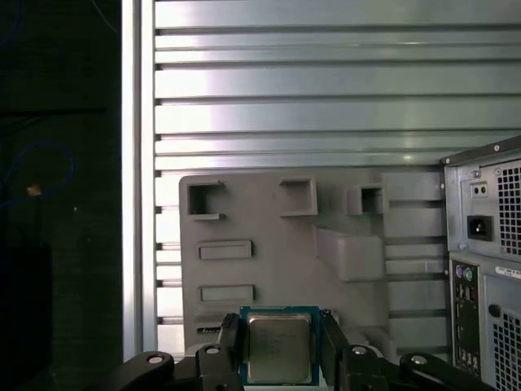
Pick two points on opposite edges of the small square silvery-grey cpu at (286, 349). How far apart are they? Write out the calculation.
True size ≈ 2.8 cm
Edges: (249, 349), (311, 349)
Size in the image = 311 - 249 = 62 px
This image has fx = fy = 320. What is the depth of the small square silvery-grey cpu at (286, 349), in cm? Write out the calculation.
Depth = focal length * true size / size in the image = 320 * 2.8 / 62 = 14.5 cm
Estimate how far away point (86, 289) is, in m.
1.182
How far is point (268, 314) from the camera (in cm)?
14.5
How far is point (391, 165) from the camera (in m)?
0.355
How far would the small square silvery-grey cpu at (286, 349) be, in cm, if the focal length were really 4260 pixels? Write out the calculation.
Depth = focal length * true size / size in the image = 4260 * 2.8 / 62 = 192.4 cm
